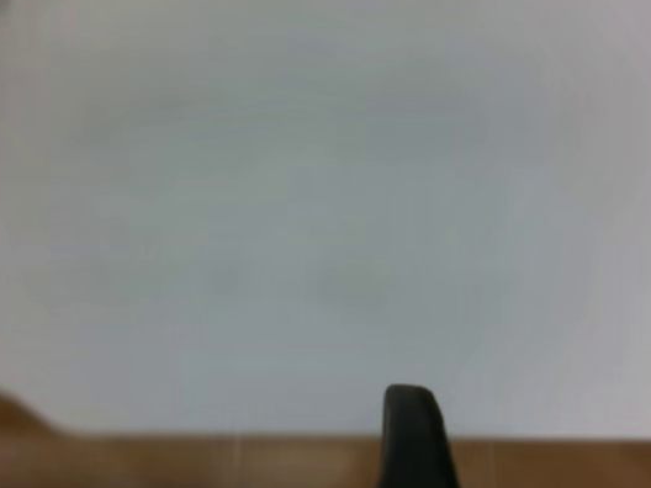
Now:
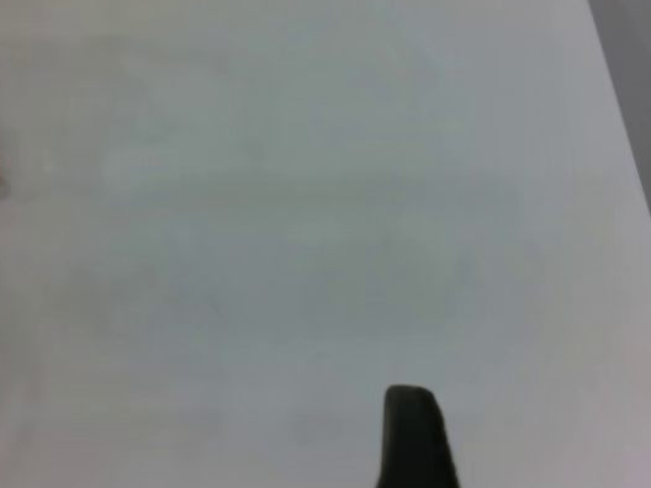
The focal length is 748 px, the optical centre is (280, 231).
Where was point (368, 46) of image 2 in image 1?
out of view
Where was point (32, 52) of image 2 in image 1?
out of view
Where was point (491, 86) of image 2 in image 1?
out of view
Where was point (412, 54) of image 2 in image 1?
out of view
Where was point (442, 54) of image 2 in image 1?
out of view
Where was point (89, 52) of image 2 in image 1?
out of view
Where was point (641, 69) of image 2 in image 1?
out of view
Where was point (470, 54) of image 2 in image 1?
out of view
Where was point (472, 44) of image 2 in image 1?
out of view
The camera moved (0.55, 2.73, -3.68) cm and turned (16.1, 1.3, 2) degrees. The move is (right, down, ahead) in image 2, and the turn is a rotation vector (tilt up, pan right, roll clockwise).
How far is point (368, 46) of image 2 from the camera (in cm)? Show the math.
Match in image 1: out of view, so can't triangulate
Depth by eye: about 62.3 cm
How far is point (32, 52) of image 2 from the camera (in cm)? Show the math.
Match in image 1: out of view, so can't triangulate
Depth by eye: about 61.1 cm
